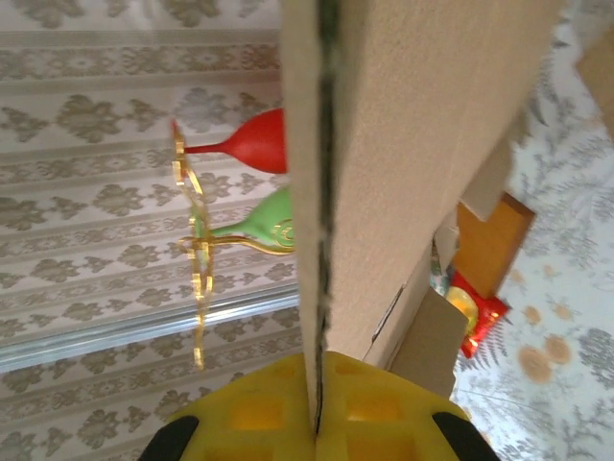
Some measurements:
Which is the far one, the red packet at pixel (476, 306) or point (463, 390)? point (463, 390)
At what distance from the camera does point (271, 227) appear? 43.3 centimeters
Which is the closer of the two, point (512, 294) or point (19, 430)? point (512, 294)
Determine whether point (94, 393) is positioned at a distance of less than 50 centimeters from the camera. Reply YES or NO. NO
